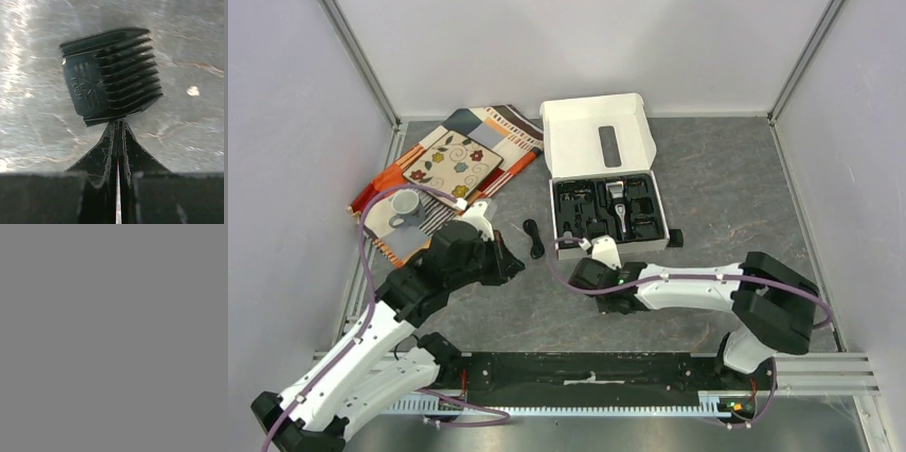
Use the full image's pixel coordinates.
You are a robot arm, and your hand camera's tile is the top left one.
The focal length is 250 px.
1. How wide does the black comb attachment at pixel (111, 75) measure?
51mm
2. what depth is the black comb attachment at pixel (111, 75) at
130mm
